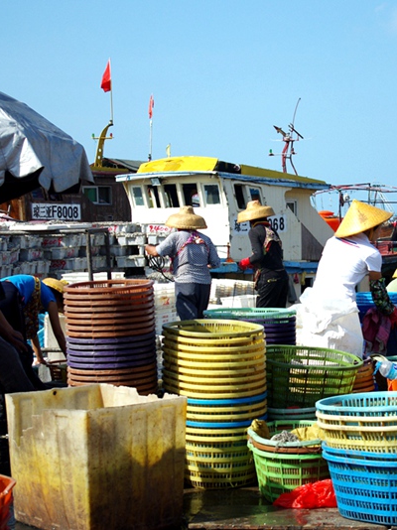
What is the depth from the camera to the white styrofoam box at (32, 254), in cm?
1312.1
